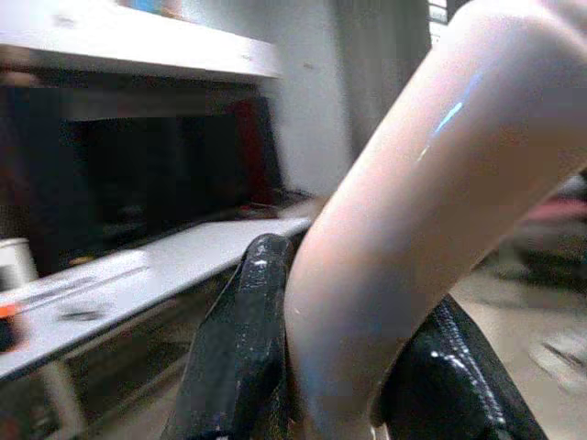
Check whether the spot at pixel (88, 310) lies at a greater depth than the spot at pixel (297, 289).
Yes.

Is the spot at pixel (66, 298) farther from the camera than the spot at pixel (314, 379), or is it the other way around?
The spot at pixel (66, 298).

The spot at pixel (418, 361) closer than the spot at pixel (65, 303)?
Yes.

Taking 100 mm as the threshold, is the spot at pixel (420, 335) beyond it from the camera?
No.

